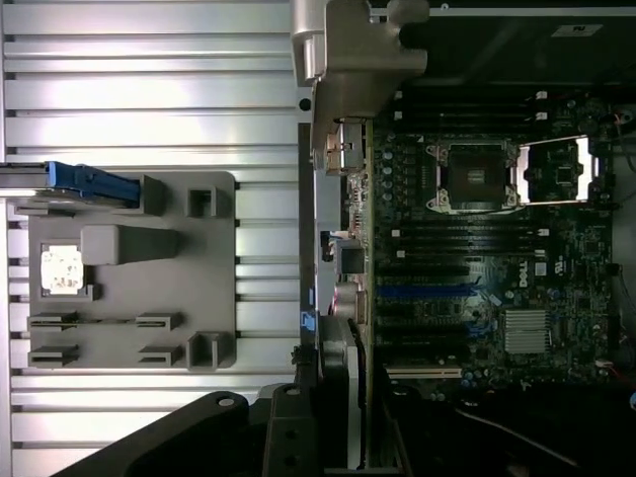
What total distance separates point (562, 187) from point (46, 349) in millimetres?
559

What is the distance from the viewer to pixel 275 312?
0.429 meters

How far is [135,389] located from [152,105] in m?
0.306

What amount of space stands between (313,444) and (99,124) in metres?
0.449

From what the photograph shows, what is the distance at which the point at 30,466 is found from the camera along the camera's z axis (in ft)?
1.404

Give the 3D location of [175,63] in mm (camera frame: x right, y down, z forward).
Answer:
(-152, -187, 425)

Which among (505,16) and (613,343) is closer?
(505,16)

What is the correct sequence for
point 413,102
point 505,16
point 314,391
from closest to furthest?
point 314,391
point 505,16
point 413,102

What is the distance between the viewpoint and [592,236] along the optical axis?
0.410 m

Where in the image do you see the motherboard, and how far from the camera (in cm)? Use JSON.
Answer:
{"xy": [499, 261], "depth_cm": 40.8}

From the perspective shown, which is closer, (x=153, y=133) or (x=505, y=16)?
(x=505, y=16)

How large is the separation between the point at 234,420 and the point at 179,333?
355mm

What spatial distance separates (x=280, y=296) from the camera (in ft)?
1.407

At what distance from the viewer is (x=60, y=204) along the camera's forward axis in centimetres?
36.8

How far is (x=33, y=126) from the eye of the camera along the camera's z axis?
427 mm

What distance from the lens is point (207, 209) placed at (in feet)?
1.348

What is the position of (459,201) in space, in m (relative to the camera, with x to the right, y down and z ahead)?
(0.144, -0.038, 0.407)

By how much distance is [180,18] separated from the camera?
42.5cm
